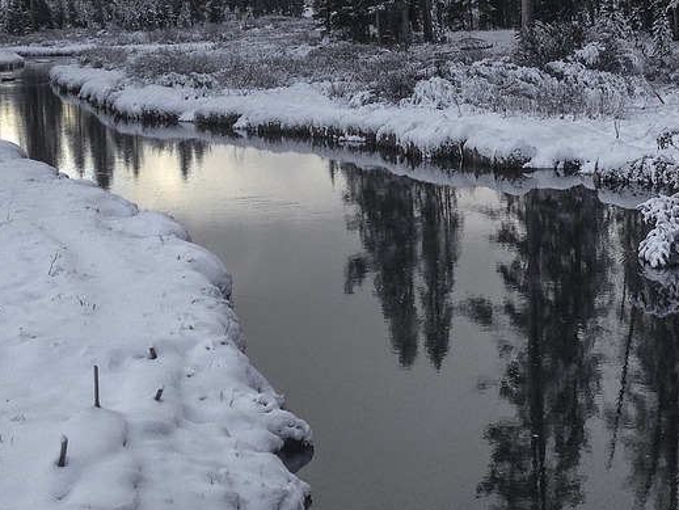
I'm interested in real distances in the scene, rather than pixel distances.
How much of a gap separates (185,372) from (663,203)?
7730 mm

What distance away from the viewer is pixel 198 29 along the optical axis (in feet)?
245

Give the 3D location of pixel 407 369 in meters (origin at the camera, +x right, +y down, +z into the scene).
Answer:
(0.75, 1.23, 10.40)

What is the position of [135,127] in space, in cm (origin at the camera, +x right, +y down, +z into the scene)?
(-633, -407, 3150)

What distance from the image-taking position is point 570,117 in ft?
72.6

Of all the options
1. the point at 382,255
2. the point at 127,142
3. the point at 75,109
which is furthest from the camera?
the point at 75,109

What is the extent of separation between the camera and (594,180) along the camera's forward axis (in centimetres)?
1874

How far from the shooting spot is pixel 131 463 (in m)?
6.50

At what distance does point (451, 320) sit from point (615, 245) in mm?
3861

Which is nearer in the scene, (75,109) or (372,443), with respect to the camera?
(372,443)

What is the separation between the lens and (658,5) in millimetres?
33320

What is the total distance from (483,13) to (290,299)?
144 feet

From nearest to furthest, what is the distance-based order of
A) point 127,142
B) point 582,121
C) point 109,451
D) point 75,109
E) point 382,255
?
point 109,451 → point 382,255 → point 582,121 → point 127,142 → point 75,109

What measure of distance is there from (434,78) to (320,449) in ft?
64.7

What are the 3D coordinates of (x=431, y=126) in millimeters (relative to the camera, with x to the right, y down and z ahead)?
(2235, -3077, 22679)

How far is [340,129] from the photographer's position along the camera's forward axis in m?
26.0

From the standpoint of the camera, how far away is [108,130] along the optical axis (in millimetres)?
31366

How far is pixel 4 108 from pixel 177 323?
31499mm

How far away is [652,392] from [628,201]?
28.6ft

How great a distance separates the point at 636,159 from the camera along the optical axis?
1789 centimetres

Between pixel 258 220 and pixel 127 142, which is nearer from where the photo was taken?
pixel 258 220

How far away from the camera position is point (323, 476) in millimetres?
7901
